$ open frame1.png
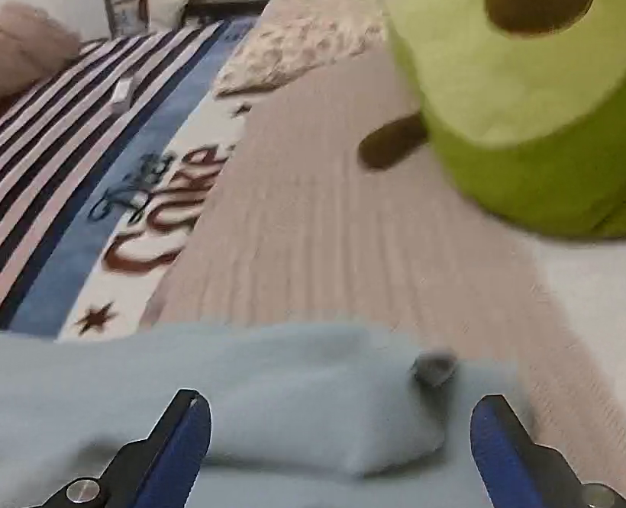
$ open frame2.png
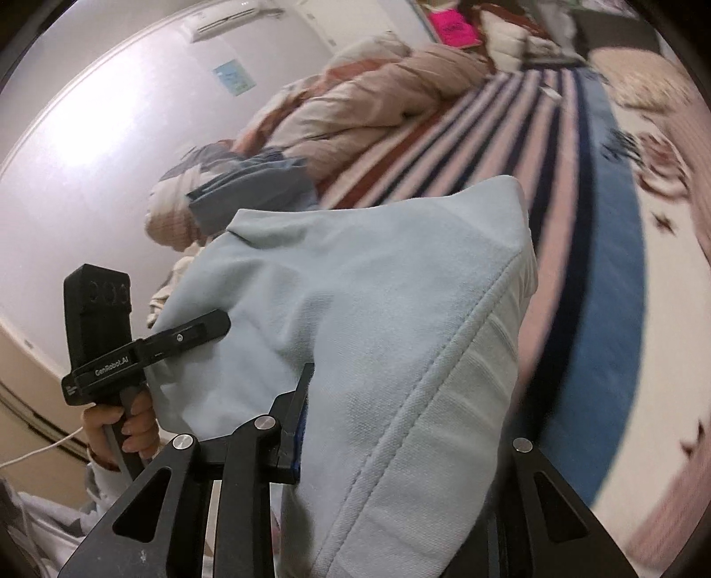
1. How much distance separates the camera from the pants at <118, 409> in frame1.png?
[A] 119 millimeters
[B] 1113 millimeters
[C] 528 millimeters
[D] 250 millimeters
D
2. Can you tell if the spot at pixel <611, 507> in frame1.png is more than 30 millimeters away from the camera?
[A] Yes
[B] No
A
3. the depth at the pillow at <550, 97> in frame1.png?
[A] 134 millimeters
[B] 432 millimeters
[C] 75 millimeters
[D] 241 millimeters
D
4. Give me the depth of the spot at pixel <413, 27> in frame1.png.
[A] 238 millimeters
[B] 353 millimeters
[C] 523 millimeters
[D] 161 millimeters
B
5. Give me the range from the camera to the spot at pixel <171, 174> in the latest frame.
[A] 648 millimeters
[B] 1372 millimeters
A
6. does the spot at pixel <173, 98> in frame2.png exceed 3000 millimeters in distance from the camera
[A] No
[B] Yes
A
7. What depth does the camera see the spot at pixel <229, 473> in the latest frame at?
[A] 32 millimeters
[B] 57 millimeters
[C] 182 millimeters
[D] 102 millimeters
B
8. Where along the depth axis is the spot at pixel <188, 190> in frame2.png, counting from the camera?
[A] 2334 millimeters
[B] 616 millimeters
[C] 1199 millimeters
B
